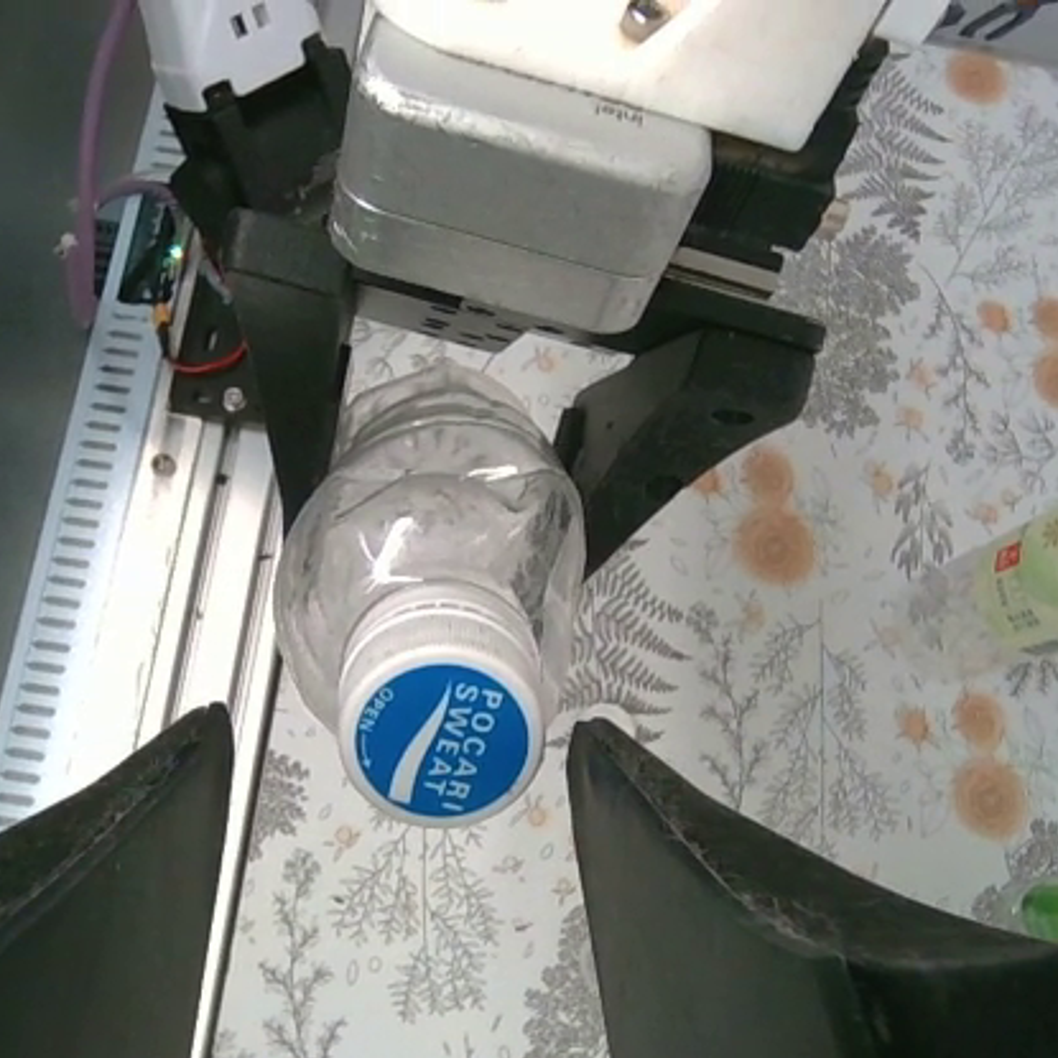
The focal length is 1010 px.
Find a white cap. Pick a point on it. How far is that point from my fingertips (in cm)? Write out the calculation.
Where the fingertips would meet: at (398, 737), depth ≈ 14.9 cm
White cap: at (442, 720), depth ≈ 13.9 cm
Ahead = object depth − fingertip depth = 13.9 − 14.9 = -1.0 cm
Right of the fingertips ≈ 0.6 cm
Down from the fingertips ≈ -0.4 cm
Distance = √(ahead² + right² + down²) = √((-1.0)² + 0.6² + (-0.4)²) = 1.2 cm
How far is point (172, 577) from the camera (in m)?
0.52
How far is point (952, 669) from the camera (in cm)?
54.5
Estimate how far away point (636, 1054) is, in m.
0.11
